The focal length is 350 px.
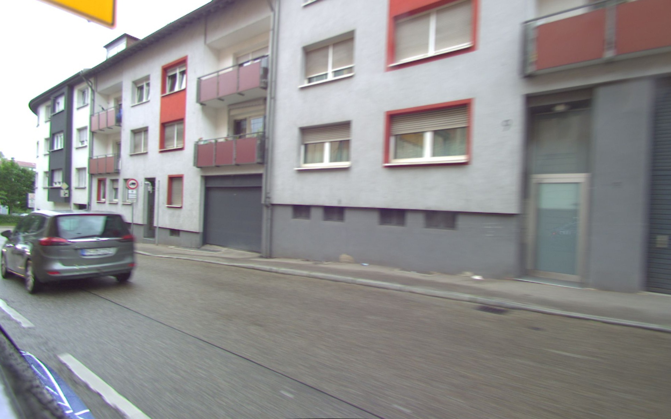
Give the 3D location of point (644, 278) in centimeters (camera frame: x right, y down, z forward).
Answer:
(579, 126, 643)

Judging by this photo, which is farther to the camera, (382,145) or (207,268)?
(207,268)

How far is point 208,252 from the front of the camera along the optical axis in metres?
14.8

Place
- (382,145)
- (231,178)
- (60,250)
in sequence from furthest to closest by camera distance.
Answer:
(231,178) → (382,145) → (60,250)

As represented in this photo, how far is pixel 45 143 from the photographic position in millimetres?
30620

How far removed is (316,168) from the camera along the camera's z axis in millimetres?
11703

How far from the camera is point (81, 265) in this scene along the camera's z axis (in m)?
6.18

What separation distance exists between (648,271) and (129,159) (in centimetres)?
2259

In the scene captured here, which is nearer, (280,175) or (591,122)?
(591,122)

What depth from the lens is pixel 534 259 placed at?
827 centimetres

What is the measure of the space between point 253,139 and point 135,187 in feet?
33.5

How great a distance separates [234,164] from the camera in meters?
13.8

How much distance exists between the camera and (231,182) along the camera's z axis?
1452cm

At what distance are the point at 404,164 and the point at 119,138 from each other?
69.7 ft

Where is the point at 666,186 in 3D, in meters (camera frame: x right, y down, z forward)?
(6.13, -0.38, 6.34)

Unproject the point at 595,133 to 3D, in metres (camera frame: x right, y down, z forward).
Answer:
(5.34, -1.47, 7.02)

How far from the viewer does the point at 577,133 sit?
7.81 meters

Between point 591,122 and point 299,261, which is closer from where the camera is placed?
point 591,122

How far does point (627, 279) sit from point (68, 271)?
10.2 m

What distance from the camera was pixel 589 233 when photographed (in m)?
7.07

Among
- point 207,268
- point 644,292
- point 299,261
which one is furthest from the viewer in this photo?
point 299,261

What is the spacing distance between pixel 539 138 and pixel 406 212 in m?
3.58

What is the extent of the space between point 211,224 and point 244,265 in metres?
5.14
